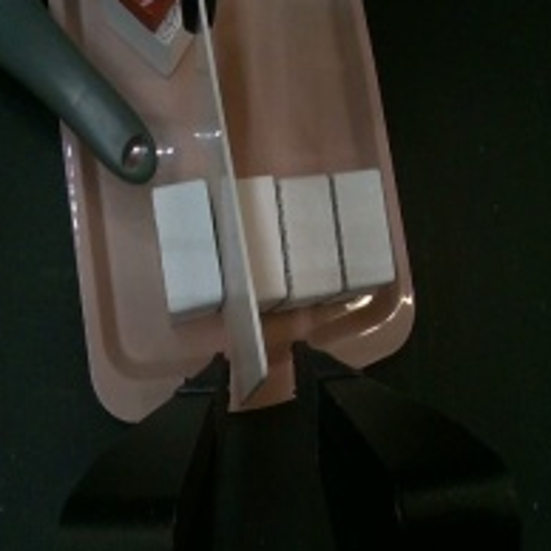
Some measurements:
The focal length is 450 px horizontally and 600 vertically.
Q: Which is nearest the camera out of the pink tray near (134, 288) and the point at (512, 319)?
A: the pink tray near (134, 288)
Q: Find the distance between the point at (538, 123) and the camera. Answer in mm.
A: 259 mm
Q: What's the camera's distance to the point at (319, 526) in mm?
A: 206 mm
Q: Looking at this photo, what's the depth of the point at (234, 546) in mm?
A: 196 mm
Q: Range to the point at (180, 194) in mm?
A: 169 mm
Q: Please report the distance between the lens and the point at (1, 123). Answer in mm.
A: 194 mm
